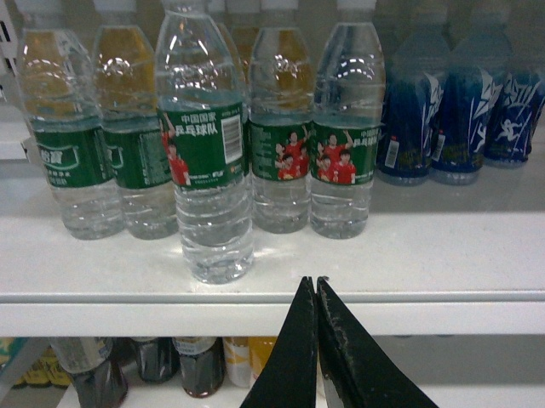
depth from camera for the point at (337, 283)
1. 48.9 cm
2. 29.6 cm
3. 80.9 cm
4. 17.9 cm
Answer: 2.
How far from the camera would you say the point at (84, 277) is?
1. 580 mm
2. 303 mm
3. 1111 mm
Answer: 2.
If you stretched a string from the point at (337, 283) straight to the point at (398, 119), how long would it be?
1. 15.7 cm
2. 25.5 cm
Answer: 2.
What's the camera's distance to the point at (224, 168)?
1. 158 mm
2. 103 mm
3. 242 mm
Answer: 3.
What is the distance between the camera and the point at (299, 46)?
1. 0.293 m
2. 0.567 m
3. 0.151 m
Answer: 1.
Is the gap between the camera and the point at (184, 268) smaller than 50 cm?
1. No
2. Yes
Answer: 2.
